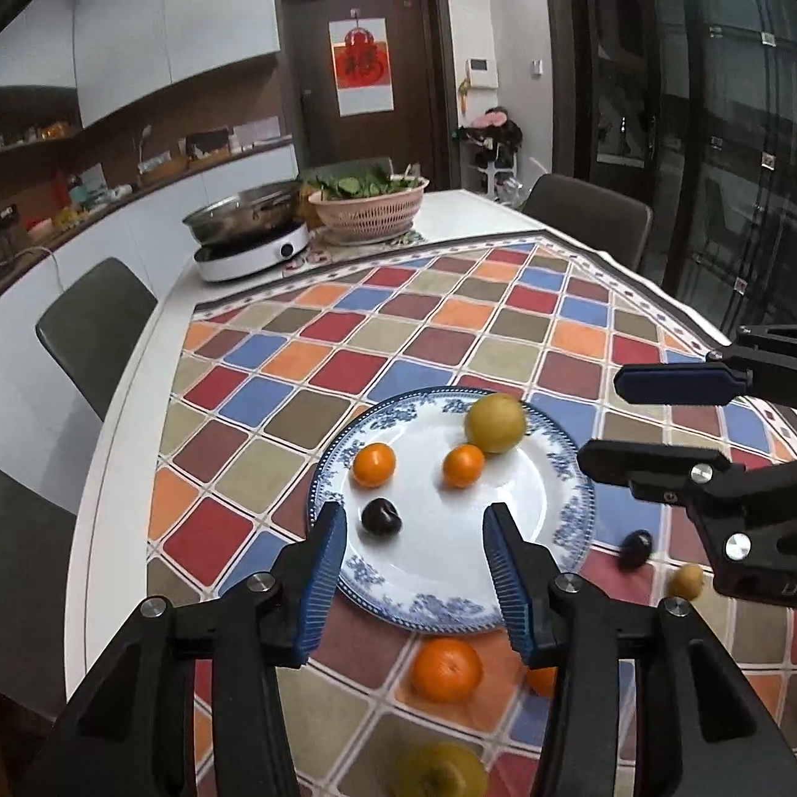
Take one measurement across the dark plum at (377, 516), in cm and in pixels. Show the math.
True span ≈ 2.8 cm
Edge pixels: (366, 505), (395, 534)
Apparent span = √((395 - 366)² + (534 - 505)²) = 41 px
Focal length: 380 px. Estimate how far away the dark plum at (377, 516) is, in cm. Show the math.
Depth = focal length · true span / apparent span = 380 · 2.8 / 41 = 26.0 cm
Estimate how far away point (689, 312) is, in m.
0.455
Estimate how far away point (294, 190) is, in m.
0.589
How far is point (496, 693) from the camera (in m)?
0.178
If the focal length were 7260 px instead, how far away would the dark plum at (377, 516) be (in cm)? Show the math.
Depth = focal length · true span / apparent span = 7260 · 2.8 / 41 = 495.8 cm
